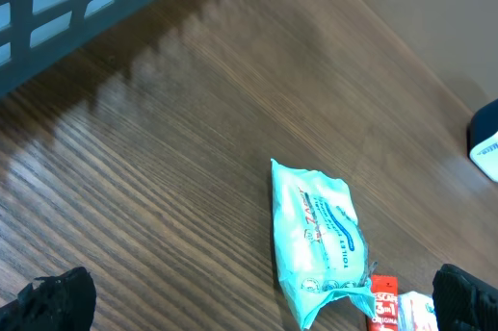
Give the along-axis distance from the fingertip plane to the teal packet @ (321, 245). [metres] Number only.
0.095

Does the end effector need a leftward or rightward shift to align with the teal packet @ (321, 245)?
right

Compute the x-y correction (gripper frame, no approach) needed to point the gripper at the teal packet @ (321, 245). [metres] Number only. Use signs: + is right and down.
[0.034, 0.063]

